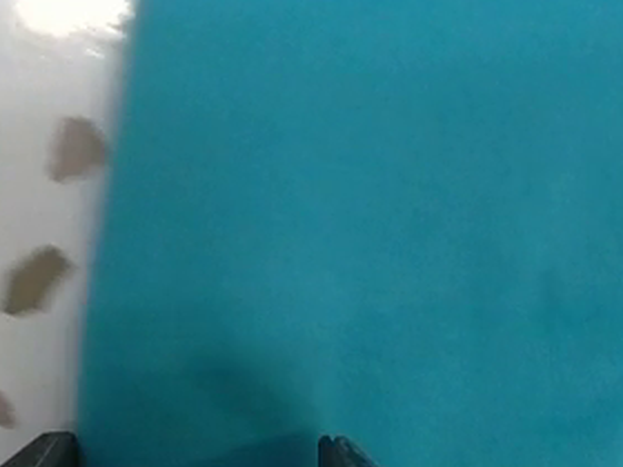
As for pixel (526, 359) and pixel (18, 5), the farther away is pixel (526, 359).
Relative to the camera, pixel (116, 274) sits at a depth of 14.3 cm.
A straight line from pixel (18, 5) to pixel (526, 359) would be 10.7 cm long.
The z-distance from the camera to pixel (579, 247) is 16.2 cm.
Looking through the camera, pixel (550, 121) is about 15.8 cm away.
Pixel (579, 247) and pixel (125, 345) sit about 8.4 cm from each other.
Looking through the camera, pixel (125, 345) is about 14.4 cm away.
The distance from the camera to pixel (323, 32) is 14.7 cm.
